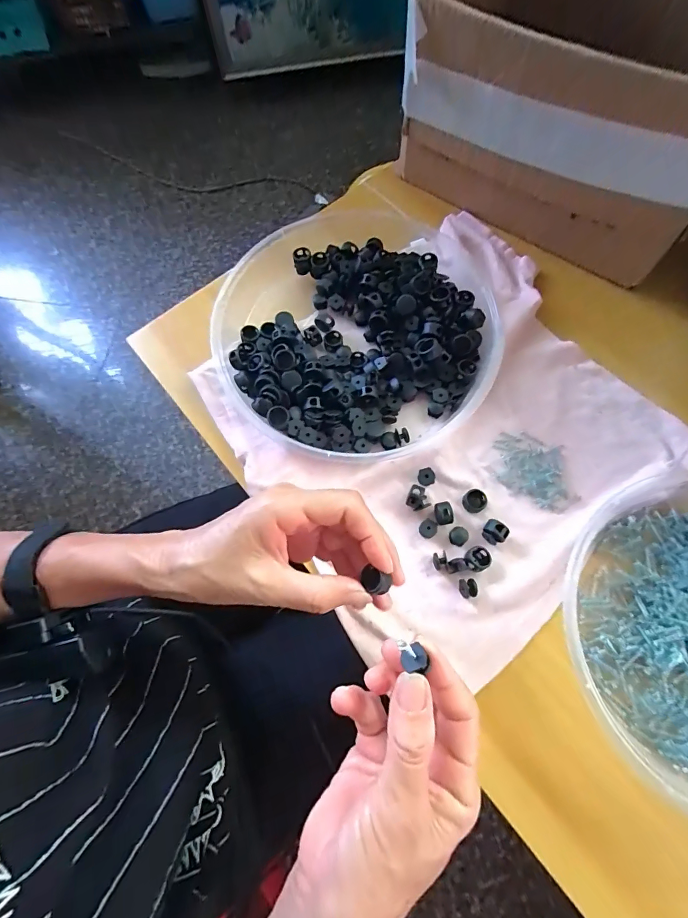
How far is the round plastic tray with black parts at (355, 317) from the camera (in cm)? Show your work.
Edges: (210, 335), (503, 335)
True span ≈ 25.3 cm
Apparent span = 503 - 210 = 293 px
Focal length ≈ 410 px
Distance = focal length · true span / apparent span = 410 · 25.3 / 293 = 35.4 cm
